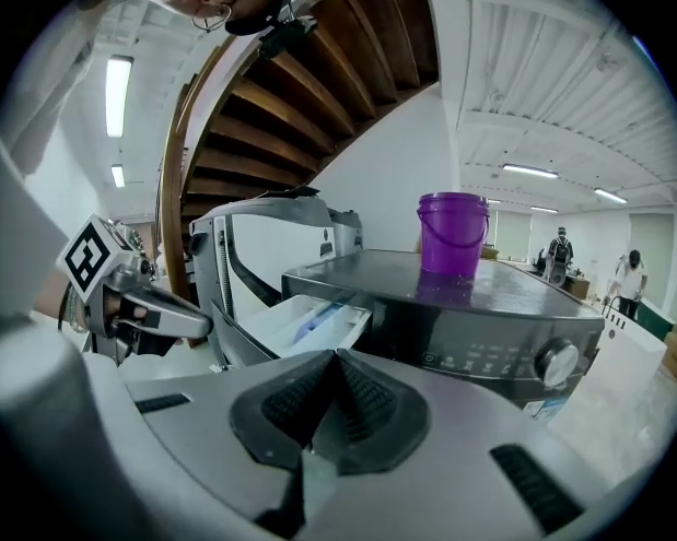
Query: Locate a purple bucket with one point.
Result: x=453, y=233
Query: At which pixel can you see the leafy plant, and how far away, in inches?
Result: Not visible
